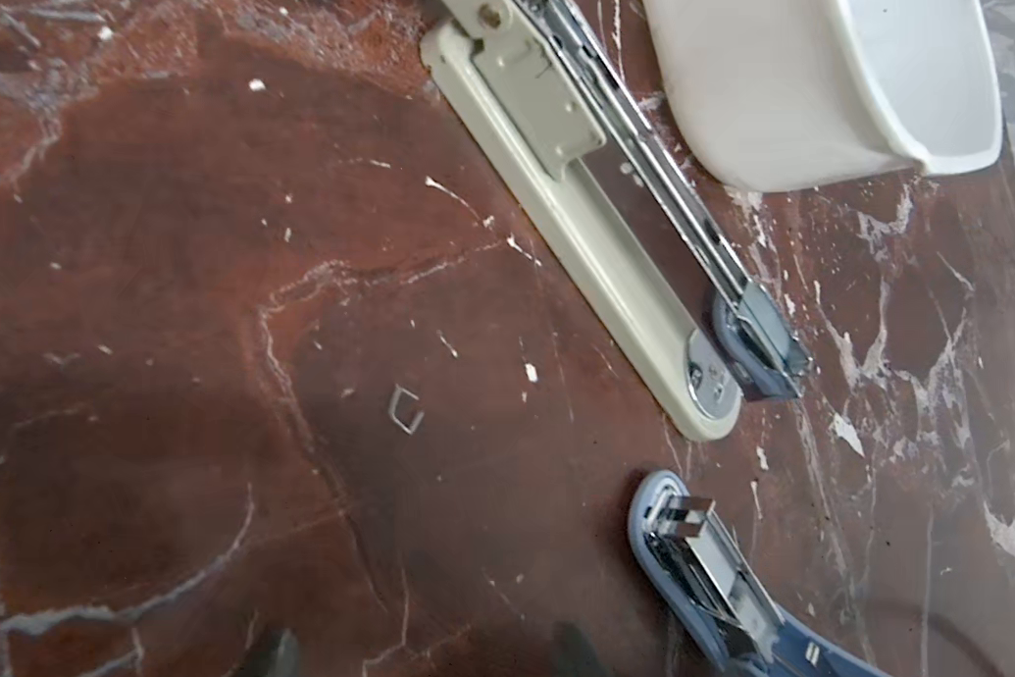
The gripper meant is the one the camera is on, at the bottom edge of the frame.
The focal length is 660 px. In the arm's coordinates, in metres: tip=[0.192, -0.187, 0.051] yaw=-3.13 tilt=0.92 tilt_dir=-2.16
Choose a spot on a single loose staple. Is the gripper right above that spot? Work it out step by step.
Single loose staple: at (406, 411)
Where the gripper would land: (279, 616)
Error right in the picture ≈ 0.030 m
Error up in the picture ≈ 0.038 m
Picture right, in the arm's axes = (cos(yaw), sin(yaw)) = (cos(-3.13), sin(-3.13)) = (-1.000, -0.012)
Picture up, in the arm's axes = (-sin(yaw), cos(yaw)) = (0.012, -1.000)
Move = error right × picture right + error up × picture up = 0.030 × (-1.000, -0.012) + 0.038 × (0.012, -1.000) = (-0.030, -0.038) m
New position = tip + move = (0.192, -0.187) + (-0.030, -0.038) = (0.162, -0.225) m
Distance to move = √((-0.030)² + (-0.038)²) = 0.048 m
Lined up (within 0.02 m)? 0.048 ≥ 0.02, so no
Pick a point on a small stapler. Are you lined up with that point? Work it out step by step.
Small stapler: at (736, 588)
Where the gripper would land: (279, 616)
Error right in the picture ≈ 0.131 m
Error up in the picture ≈ -0.006 m, ignoring height (the point only appears above the landing spot because of the viewpoint)
Picture right, in the arm's axes = (cos(yaw), sin(yaw)) = (cos(-3.13), sin(-3.13)) = (-1.000, -0.012)
Picture up, in the arm's axes = (-sin(yaw), cos(yaw)) = (0.012, -1.000)
Move = error right × picture right + error up × picture up = 0.131 × (-1.000, -0.012) + (-0.006) × (0.012, -1.000) = (-0.131, 0.004) m
New position = tip + move = (0.192, -0.187) + (-0.131, 0.004) = (0.061, -0.183) m
Distance to move = √((-0.131)² + 0.004²) = 0.131 m
Lined up (within 0.02 m)? 0.131 ≥ 0.02, so no
